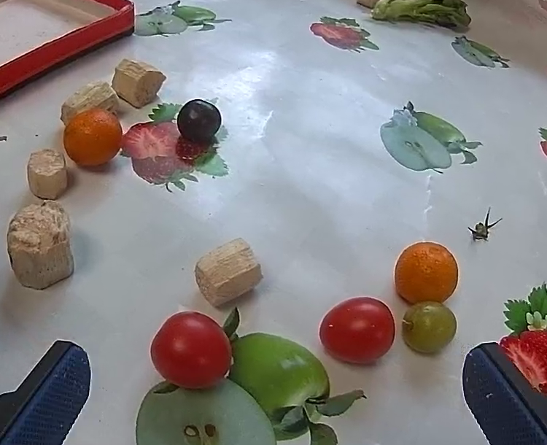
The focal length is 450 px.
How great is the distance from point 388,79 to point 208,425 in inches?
13.05

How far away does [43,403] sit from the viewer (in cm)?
8.1

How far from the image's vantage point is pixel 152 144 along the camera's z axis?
0.278 meters

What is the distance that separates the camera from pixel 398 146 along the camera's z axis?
1.060 feet

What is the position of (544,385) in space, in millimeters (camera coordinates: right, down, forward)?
(151, 92, 206)

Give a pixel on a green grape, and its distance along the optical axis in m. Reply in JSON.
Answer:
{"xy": [428, 327], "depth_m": 0.201}

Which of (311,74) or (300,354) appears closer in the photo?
(300,354)

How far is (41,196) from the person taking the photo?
0.230m

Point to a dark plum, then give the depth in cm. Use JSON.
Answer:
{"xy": [198, 120], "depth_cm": 27.4}

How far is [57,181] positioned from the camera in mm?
228

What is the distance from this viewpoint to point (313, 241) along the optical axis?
24.8 centimetres

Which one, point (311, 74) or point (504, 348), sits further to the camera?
point (311, 74)

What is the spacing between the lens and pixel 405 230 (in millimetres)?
266

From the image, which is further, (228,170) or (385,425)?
(228,170)

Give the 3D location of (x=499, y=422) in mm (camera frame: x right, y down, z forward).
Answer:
(51, 45, 85)

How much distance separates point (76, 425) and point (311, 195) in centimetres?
18.4

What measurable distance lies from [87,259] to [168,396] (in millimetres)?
83

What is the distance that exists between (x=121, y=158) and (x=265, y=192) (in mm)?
92

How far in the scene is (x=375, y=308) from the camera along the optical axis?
19.5cm
